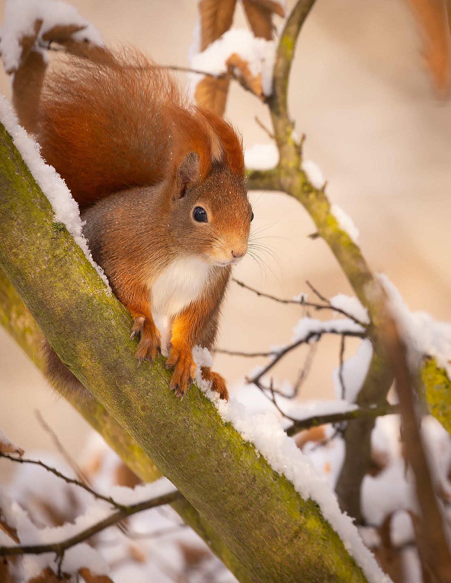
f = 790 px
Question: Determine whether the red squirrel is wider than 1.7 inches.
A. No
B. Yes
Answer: B. Yes

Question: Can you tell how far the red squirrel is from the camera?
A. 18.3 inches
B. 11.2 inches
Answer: A. 18.3 inches

